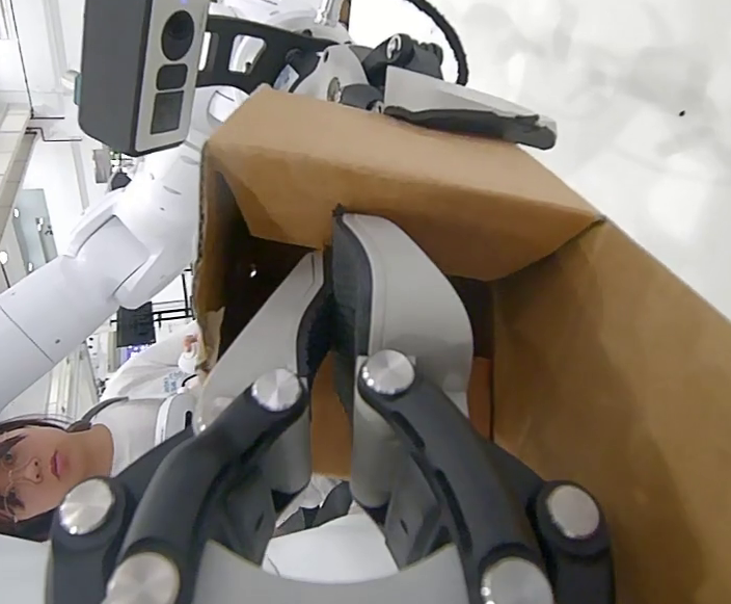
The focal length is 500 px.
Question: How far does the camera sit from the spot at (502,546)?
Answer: Around 65 mm.

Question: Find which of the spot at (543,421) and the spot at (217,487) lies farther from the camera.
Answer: the spot at (543,421)

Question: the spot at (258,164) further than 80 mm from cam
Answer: Yes.

